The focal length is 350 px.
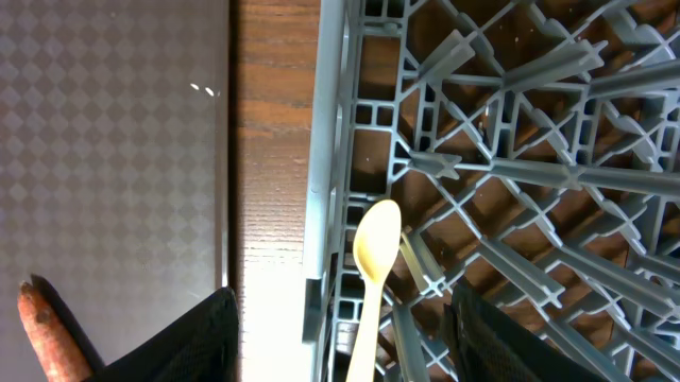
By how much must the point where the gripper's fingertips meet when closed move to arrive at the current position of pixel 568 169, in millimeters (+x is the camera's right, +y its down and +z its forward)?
(100, -44, 53)

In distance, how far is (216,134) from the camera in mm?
244

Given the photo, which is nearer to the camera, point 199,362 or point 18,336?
point 199,362

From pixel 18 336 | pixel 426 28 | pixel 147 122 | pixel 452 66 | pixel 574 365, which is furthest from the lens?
pixel 18 336

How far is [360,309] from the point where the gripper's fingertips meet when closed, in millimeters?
153

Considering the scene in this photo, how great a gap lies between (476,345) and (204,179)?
8.65 inches

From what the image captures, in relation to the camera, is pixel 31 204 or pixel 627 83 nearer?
pixel 627 83

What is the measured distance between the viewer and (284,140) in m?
0.244

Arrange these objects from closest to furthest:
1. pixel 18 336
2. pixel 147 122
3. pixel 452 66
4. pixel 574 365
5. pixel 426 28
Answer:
pixel 574 365, pixel 452 66, pixel 426 28, pixel 147 122, pixel 18 336

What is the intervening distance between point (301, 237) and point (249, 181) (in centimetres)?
5.5

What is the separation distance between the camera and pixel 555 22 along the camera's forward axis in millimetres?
201

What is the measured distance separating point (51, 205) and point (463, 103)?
308 millimetres

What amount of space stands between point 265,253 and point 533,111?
0.204 m

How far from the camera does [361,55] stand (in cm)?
22.8

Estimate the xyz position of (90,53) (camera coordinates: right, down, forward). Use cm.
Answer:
(-17.4, -9.6, 24.2)

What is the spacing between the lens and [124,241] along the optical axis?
0.259m

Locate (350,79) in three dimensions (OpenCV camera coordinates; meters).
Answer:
(0.007, -0.055, 0.171)

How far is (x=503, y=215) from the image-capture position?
0.788 ft

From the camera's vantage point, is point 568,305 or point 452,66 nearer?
point 452,66

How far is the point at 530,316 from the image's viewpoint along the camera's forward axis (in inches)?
9.64

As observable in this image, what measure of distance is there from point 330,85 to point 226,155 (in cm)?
12.9

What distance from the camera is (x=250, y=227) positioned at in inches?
9.99

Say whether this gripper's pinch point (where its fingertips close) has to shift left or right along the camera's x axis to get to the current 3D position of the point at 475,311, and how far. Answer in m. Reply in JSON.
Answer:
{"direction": "right", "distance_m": 0.032}

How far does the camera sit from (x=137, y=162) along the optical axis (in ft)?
0.822

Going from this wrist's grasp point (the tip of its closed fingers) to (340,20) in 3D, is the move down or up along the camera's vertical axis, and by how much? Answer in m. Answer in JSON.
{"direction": "up", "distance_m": 0.103}

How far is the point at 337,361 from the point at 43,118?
0.283 meters

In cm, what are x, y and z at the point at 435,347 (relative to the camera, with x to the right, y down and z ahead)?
(6.8, 11.0, 23.8)
